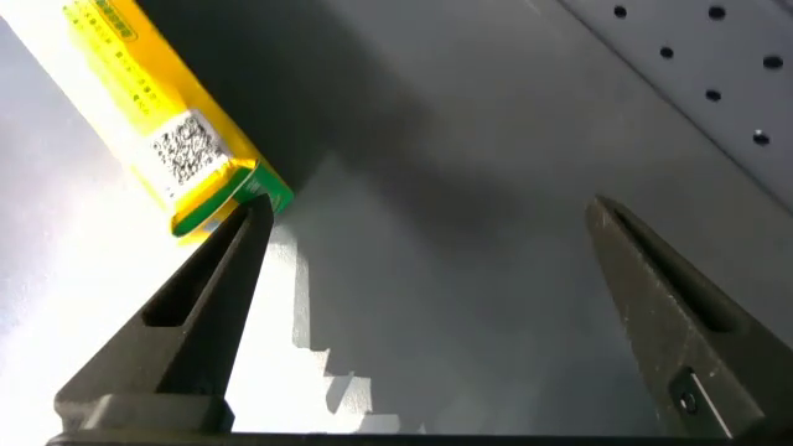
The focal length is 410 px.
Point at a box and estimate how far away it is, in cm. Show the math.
Location: (150, 118)
Edge pixels: (101, 138), (187, 67)
Size in the image = sqrt((187 - 101)^2 + (138 - 67)^2) = 112 px
Actual size: about 3.3 cm
Distance = focal length * actual size / size in the image = 410 * 3.3 / 112 = 12.1 cm
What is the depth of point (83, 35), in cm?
12.2
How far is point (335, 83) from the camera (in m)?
0.17
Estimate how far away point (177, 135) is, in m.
0.12
